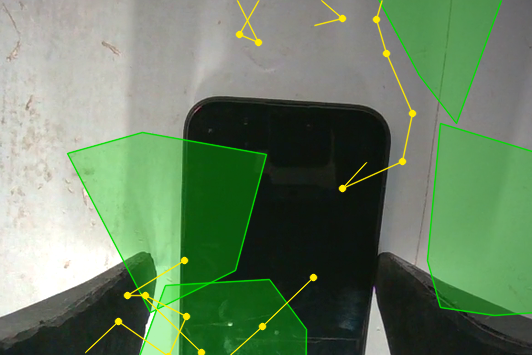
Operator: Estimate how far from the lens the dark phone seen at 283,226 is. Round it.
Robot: The range from the camera to the dark phone seen at 283,226 is 14 cm.
